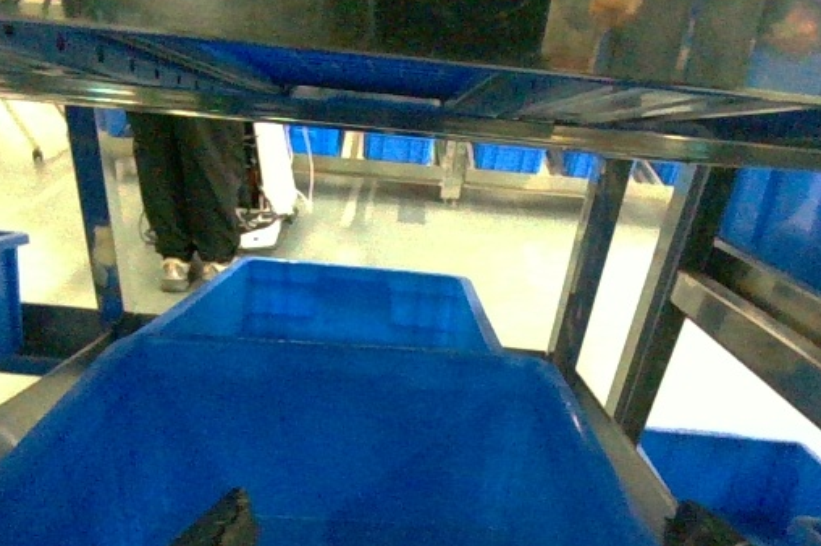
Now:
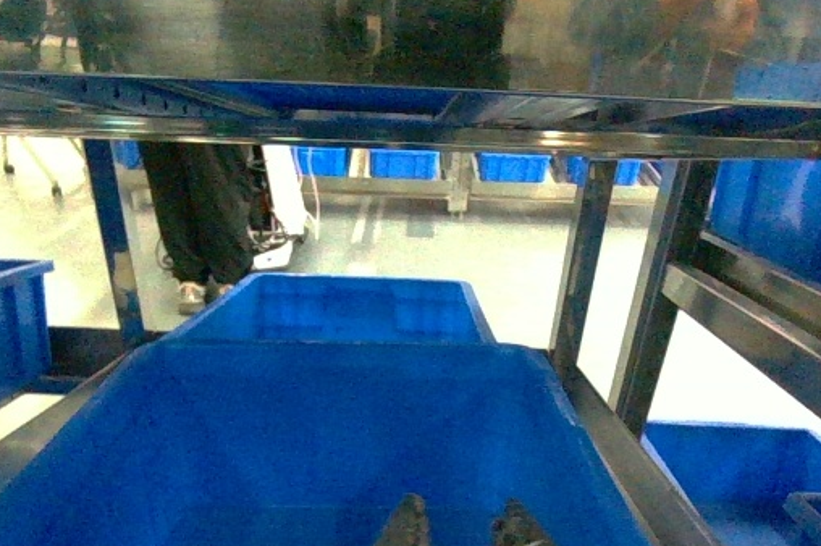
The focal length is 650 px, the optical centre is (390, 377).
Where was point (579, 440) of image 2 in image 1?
[604, 472]
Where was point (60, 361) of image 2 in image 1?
[33, 339]
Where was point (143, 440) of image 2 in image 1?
[118, 443]
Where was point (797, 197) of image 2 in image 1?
[814, 206]
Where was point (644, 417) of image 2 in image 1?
[641, 426]
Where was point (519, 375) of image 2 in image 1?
[530, 389]
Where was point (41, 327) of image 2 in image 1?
[13, 302]
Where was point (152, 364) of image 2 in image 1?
[132, 359]
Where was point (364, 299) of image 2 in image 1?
[358, 290]
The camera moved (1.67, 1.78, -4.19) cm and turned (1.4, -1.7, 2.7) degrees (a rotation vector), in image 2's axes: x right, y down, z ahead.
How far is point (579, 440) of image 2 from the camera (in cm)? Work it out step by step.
In image 1: (604, 472)
Lens distortion: small
With the camera's turn undone = (604, 472) rotated by (-1.4, 1.7, -2.7) degrees = (631, 479)
Parallax in x = 631 - 579 = 52 px
Pixels from centre = 631 - 390 = 241 px
Depth = (focal length * move right - pixels from centre * move ahead) / parallax = (650 * 1.67 - 241 * (-4.19)) / 52 = (1085.5 - (-1009.79)) / 52 = 2095.29 / 52 = 40.3 cm
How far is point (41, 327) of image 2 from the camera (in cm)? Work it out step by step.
In image 1: (13, 302)
Lens distortion: small
With the camera's turn undone = (13, 302) rotated by (-1.4, 1.7, -2.7) degrees = (36, 336)
Parallax in y = 336 - 327 = 9 px, too small to triangulate
Depth ~ 91.2 cm
